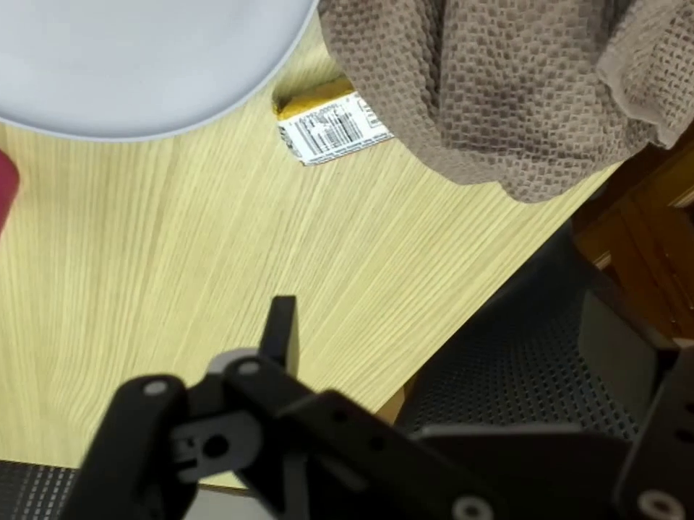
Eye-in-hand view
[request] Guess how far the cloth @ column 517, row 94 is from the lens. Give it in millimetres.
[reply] ~224 mm
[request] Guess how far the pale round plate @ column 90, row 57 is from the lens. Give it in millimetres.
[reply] ~284 mm
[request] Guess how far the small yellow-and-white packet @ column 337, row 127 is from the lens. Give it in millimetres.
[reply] ~293 mm
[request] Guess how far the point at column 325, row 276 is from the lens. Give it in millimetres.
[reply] ~436 mm
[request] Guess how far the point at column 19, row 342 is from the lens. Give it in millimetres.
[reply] ~504 mm
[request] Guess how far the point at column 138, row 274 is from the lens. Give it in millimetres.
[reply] ~430 mm
